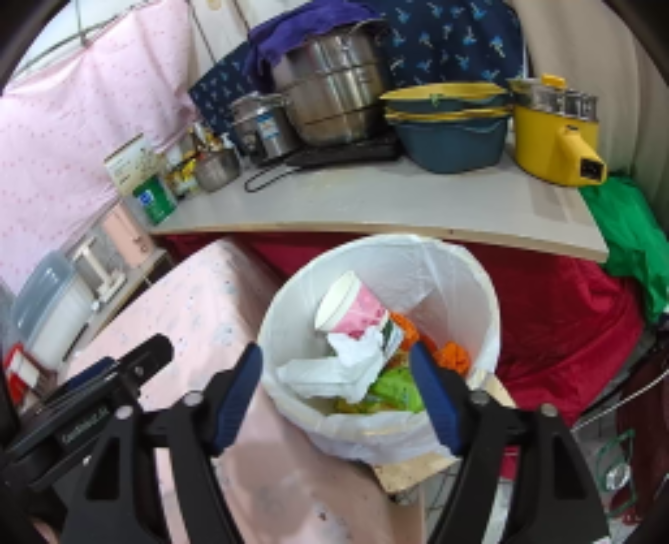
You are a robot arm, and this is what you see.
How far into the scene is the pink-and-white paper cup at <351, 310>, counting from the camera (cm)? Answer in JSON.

{"estimate_cm": 32.7}

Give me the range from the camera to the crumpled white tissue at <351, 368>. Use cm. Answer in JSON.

{"estimate_cm": 26.3}

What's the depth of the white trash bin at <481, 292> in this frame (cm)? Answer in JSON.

{"estimate_cm": 23.0}

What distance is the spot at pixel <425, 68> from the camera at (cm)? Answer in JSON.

{"estimate_cm": 56.7}

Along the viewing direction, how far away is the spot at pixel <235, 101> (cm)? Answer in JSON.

{"estimate_cm": 63.1}

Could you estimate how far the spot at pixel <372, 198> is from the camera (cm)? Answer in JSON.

{"estimate_cm": 38.5}

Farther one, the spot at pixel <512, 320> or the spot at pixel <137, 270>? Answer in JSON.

{"estimate": "spot at pixel <137, 270>"}

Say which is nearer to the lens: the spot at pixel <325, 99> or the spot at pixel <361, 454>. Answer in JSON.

{"estimate": "spot at pixel <361, 454>"}

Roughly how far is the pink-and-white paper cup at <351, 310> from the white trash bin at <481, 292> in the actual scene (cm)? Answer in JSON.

{"estimate_cm": 16.1}

